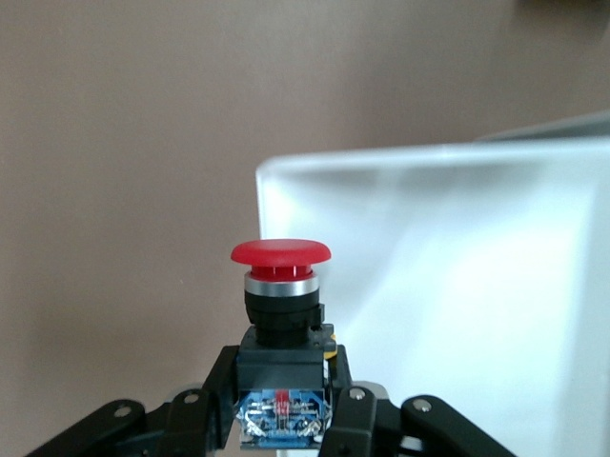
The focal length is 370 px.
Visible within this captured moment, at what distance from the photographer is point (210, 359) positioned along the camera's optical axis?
37.6 cm

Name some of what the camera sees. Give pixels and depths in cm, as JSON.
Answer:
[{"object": "red button", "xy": [281, 287], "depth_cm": 13.7}, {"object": "drawer tray", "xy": [457, 287], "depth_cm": 24.5}]

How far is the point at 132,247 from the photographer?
1.157 ft

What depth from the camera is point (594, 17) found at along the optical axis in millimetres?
310

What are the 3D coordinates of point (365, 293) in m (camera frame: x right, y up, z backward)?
(0.039, -0.042, -0.246)

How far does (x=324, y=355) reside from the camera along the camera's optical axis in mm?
143

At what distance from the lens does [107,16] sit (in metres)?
0.311

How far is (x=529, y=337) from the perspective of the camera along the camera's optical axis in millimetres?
255

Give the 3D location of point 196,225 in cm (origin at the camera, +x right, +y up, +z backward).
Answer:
(-10.4, 0.5, -34.8)

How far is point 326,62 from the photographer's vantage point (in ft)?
1.047

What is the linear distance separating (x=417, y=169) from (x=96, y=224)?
11.70 inches

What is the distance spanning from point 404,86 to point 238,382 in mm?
284

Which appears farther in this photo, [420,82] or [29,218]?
[29,218]

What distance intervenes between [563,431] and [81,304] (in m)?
0.436

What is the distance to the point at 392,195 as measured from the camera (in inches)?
8.84

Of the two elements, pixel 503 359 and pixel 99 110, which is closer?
pixel 503 359

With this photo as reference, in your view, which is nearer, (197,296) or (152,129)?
(152,129)

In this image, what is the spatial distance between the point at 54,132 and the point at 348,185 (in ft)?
0.928
